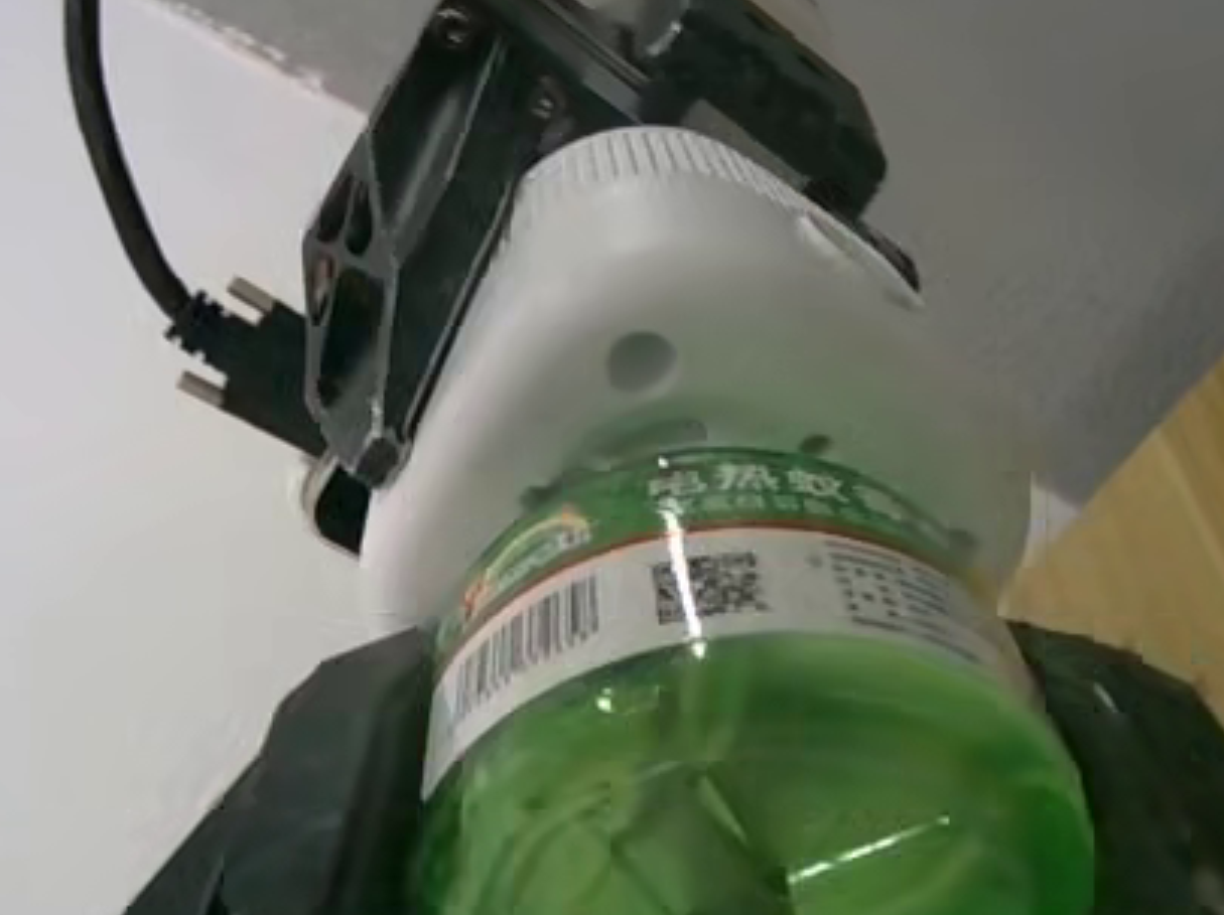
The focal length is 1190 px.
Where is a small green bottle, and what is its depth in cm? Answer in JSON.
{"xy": [754, 862], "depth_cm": 6.9}
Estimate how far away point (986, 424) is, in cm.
9.7
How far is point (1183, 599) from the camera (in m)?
0.44
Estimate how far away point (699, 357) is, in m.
0.10
